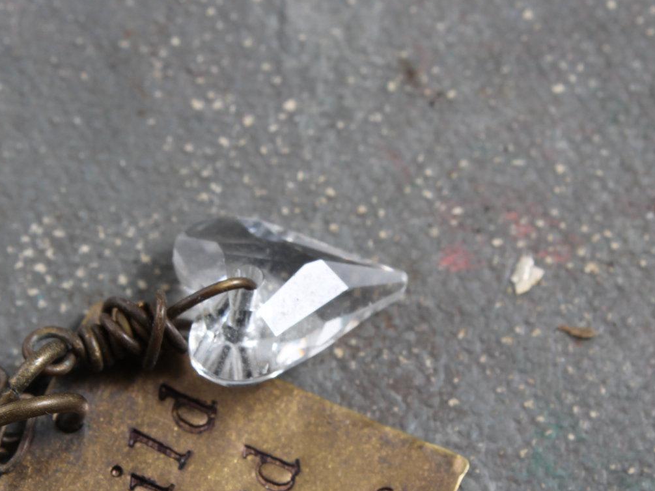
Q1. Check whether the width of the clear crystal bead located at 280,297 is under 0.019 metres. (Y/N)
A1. Y

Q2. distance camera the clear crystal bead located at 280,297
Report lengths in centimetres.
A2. Around 8.1 centimetres

